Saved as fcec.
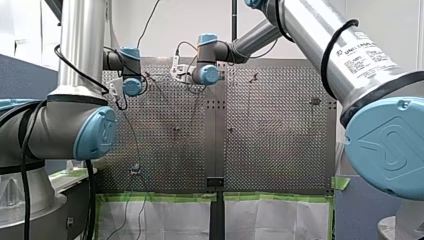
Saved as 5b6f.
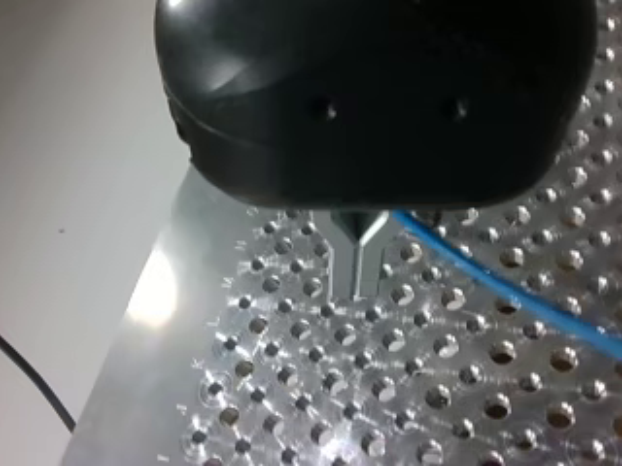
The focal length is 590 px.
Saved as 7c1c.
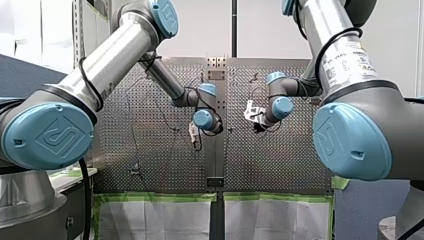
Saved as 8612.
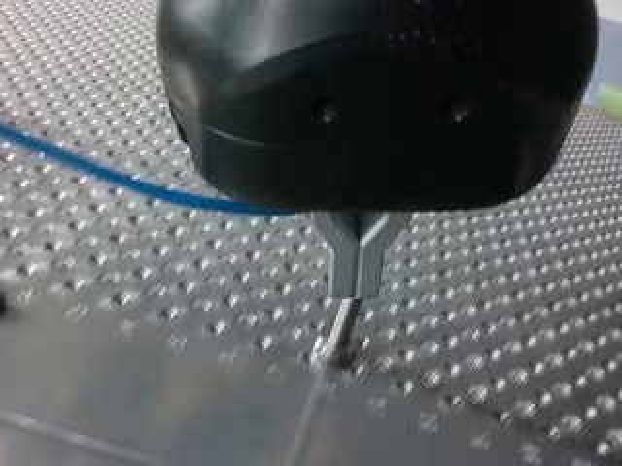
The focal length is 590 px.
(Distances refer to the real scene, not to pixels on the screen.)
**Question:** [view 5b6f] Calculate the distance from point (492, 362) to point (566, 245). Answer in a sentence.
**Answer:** A straight line from point (492, 362) to point (566, 245) would be 5.6 centimeters long.

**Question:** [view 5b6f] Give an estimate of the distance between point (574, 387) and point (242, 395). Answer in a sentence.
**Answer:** From point (574, 387) to point (242, 395) it is 12.4 centimeters.

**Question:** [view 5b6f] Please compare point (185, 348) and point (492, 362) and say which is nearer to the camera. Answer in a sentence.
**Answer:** In the depth comparison of point (185, 348) and point (492, 362), the closer one is point (492, 362).

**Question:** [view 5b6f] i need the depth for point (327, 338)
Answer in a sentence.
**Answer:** From the lens, point (327, 338) is about 24.1 centimeters away.

